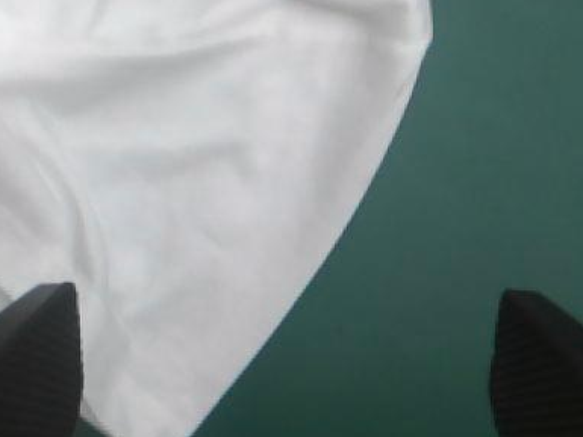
(1) Please report the distance between the lens and the spot at (182,170).
Solution: Roughly 29.1 centimetres.
(2) Estimate the camera's range to the spot at (126,49).
Solution: Roughly 28.6 centimetres.
(3) Tell me the distance between the camera and the spot at (129,339).
Solution: Roughly 29.4 centimetres.
(4) Find the real distance, not the image one, between the spot at (62,9) and the spot at (365,158).
Solution: Roughly 13.2 centimetres.
(5) depth of the spot at (62,9)
Solution: Roughly 28.3 centimetres.
(6) How far is the spot at (77,241) from where the picture was taken?
Solution: Roughly 28.8 centimetres.
